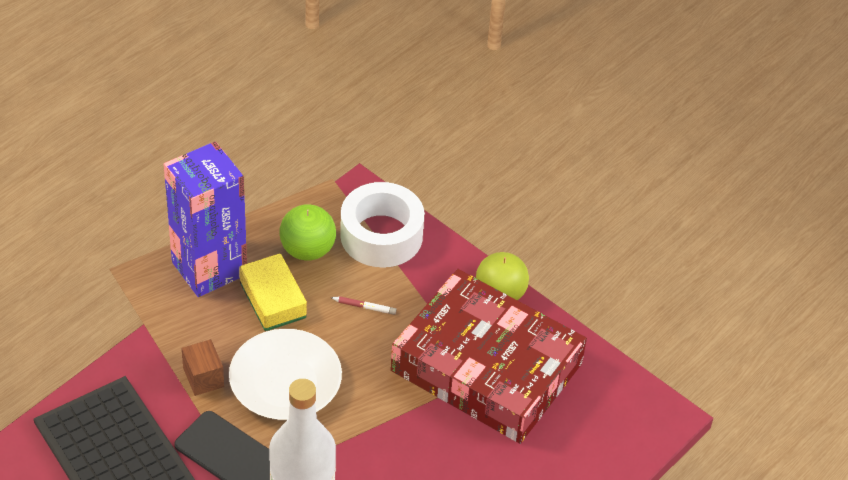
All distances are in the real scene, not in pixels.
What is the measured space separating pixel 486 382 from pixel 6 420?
3.738ft

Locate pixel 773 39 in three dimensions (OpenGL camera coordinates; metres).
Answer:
(0.734, 0.421, -3.876)

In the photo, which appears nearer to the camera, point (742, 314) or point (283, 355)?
point (283, 355)

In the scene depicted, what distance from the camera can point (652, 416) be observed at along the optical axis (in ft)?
7.88

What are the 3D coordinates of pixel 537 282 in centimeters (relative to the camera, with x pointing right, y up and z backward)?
(21.0, -7.9, -341.3)

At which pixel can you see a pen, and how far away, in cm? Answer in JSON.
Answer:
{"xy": [365, 305], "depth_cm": 248.6}

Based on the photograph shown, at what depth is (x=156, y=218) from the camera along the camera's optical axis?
11.381 feet

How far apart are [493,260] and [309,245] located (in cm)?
25.0

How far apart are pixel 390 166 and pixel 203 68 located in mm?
458

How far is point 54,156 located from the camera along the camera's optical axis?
3559mm

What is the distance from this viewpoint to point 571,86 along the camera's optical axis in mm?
3754

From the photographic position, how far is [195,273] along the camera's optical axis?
2.45 meters

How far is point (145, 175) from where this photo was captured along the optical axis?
11.609ft

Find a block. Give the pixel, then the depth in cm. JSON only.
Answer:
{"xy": [203, 367], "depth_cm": 236.0}

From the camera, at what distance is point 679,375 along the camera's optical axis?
3.29 metres

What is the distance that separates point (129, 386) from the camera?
2.37 meters

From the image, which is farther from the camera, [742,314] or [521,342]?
[742,314]

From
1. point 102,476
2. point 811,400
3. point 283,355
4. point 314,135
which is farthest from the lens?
point 314,135

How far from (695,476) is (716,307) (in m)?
0.38
